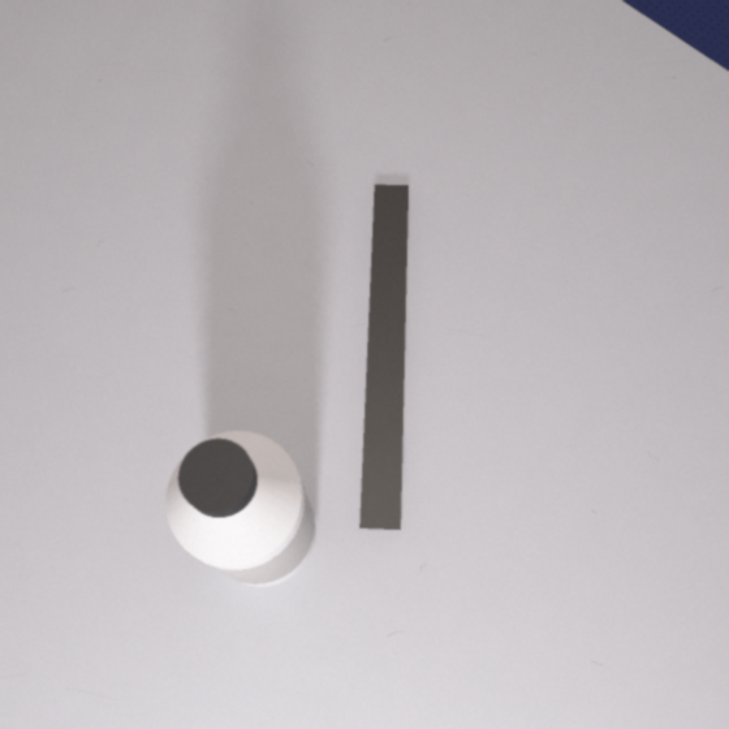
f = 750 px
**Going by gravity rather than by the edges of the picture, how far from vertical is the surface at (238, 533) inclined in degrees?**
33 degrees

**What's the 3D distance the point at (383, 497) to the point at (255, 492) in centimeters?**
13.0 centimeters

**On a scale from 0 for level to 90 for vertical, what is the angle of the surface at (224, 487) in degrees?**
0 degrees

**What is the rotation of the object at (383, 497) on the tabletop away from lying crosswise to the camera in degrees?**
88 degrees

